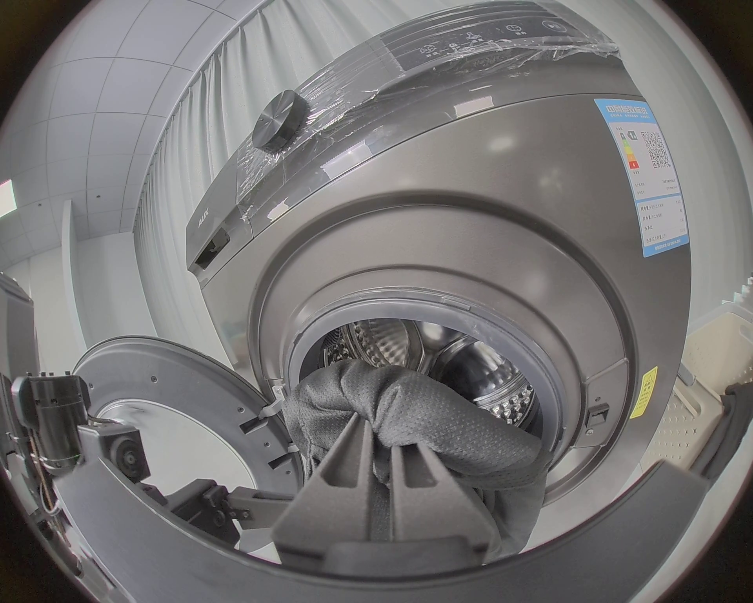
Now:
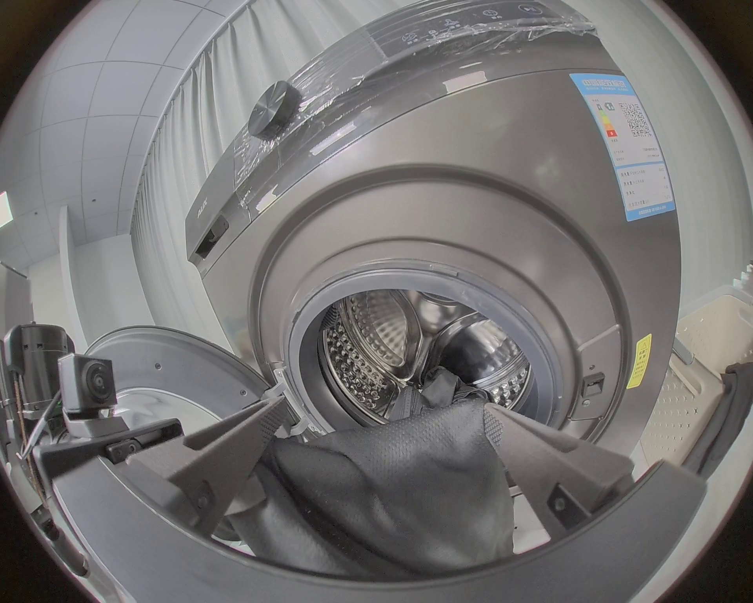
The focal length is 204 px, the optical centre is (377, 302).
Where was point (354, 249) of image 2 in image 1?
[361, 274]
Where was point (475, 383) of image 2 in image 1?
[476, 400]
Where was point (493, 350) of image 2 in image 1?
[495, 367]
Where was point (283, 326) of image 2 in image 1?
[283, 345]
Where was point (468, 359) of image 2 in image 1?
[469, 376]
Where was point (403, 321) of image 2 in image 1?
[404, 335]
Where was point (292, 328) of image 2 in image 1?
[293, 349]
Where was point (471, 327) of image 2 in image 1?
[473, 345]
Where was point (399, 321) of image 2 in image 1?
[401, 335]
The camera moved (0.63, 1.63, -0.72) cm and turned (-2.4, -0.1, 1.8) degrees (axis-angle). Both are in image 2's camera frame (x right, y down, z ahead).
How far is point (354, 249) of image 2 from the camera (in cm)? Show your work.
Same point in image 1: (361, 274)
Lens distortion: small
Without the rotation = (361, 274) rotated by (2.4, 0.1, -1.8) degrees = (360, 266)
Shift in y = 266 - 249 = 17 px
Pixels from centre = 266 - 302 = -36 px
Depth = (focal length * move down - pixels from centre * move ahead) / shift = (204 * 1.63 - (-36) * (-0.72)) / 17 = (332.52 - 25.92) / 17 = 306.6 / 17 = 18.0 cm
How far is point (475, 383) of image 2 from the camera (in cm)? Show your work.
Same point in image 1: (476, 400)
Lens distortion: too large to triangulate
Estimated depth ~ 49.1 cm
